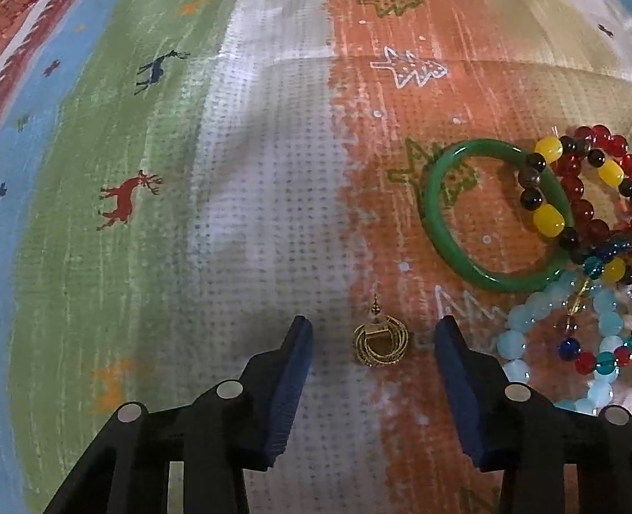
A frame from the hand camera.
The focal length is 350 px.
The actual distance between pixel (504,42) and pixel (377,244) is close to 162 mm.
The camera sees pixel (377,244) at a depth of 132 mm.
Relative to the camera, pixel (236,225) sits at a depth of 137 mm.
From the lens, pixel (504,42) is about 164 mm away.
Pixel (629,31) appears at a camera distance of 168 mm.
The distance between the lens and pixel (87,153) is 156 mm.
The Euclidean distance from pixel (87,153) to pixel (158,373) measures 124 mm.
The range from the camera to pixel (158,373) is 120 mm.
